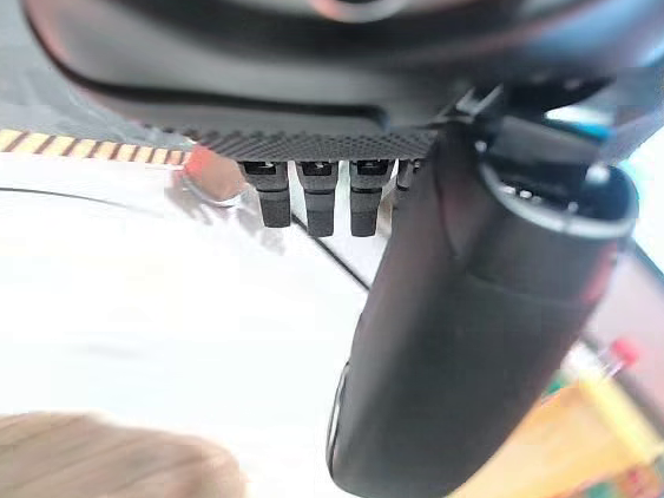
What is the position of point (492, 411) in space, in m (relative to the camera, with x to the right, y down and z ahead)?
(0.028, 0.028, 0.062)

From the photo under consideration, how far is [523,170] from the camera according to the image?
49 millimetres

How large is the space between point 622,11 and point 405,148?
0.121ft

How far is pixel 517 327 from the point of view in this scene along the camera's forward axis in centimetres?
5.2

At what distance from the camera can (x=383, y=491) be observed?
7.9cm

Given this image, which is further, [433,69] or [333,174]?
[333,174]

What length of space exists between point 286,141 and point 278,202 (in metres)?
0.083

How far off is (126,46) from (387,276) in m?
0.053

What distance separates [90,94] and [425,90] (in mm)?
53

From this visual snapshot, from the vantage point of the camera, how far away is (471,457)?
0.069m

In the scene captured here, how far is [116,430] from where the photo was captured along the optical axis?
0.467 ft

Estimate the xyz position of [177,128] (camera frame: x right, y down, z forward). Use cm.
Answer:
(-2.7, -2.1, 6.3)

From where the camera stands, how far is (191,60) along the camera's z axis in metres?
0.049

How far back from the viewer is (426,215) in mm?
56

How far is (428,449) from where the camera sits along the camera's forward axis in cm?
7.0

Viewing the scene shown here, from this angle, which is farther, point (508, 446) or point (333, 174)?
point (508, 446)

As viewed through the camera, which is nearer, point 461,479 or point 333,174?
point 461,479
